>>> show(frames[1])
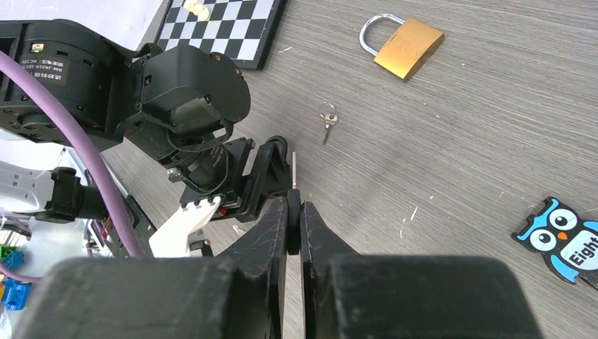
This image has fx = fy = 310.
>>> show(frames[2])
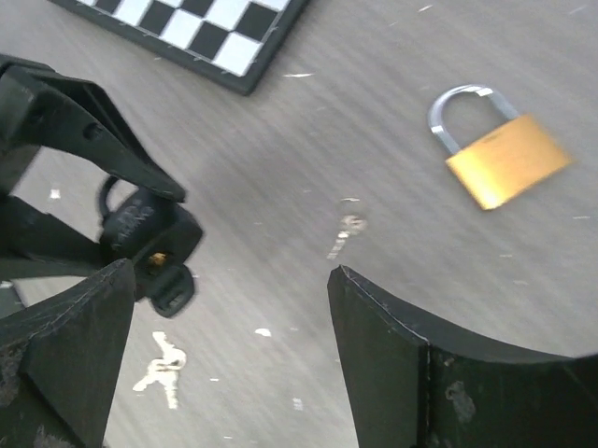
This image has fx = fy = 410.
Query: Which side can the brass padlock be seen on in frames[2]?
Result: Right
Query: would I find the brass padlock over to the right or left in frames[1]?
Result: Right
